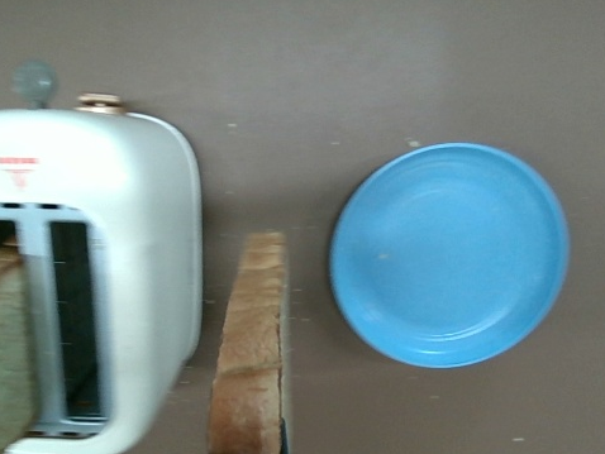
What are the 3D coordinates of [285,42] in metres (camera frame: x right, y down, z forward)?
(-0.014, -0.150, 0.409)

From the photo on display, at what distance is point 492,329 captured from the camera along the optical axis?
1.454 feet

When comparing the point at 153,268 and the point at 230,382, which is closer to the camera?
the point at 230,382

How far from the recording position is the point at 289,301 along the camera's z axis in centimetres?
45.0

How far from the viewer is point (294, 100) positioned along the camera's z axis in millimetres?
418

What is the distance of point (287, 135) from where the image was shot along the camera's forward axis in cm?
42.3

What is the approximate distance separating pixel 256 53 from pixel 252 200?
12.1cm

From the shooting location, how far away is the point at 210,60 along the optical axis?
0.410 metres

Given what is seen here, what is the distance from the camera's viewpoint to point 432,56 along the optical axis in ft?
1.362

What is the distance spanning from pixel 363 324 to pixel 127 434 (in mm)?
220

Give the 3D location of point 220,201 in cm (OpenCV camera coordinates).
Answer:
(-7.2, -2.2, 43.1)

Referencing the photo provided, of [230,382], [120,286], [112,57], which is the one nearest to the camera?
[230,382]

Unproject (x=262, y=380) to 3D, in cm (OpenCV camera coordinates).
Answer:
(-1.0, 3.9, 12.2)

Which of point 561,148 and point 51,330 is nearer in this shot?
point 51,330

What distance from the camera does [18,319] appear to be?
0.275 m

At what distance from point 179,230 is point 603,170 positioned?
36.4cm

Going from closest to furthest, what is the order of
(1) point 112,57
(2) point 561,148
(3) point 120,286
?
(3) point 120,286 → (1) point 112,57 → (2) point 561,148

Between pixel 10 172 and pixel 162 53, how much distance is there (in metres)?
0.188

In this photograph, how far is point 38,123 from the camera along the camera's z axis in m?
0.263

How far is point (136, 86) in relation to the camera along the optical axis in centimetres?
41.1

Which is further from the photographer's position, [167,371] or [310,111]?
[310,111]

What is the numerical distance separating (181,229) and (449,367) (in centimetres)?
26.5

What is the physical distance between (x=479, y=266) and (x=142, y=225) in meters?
0.298
